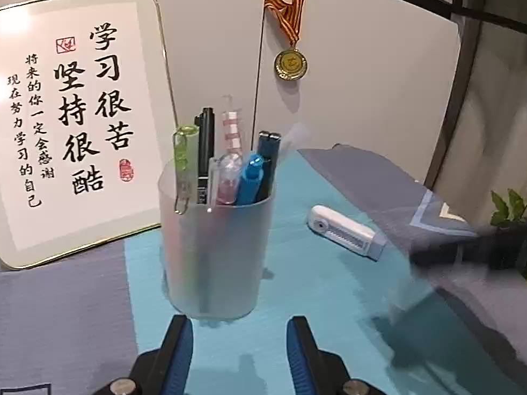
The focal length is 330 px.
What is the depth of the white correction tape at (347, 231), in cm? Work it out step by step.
Physical size ~ 7.8 cm
Edge pixels: (307, 215), (383, 248)
Size in pixels = sqrt((383 - 307)**2 + (248 - 215)**2) = 83 px
Depth = focal length * physical size / size in pixels = 330 * 7.8 / 83 = 31.0 cm
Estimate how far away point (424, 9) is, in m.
0.530
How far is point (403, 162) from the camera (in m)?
0.794
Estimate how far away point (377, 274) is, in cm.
27.4
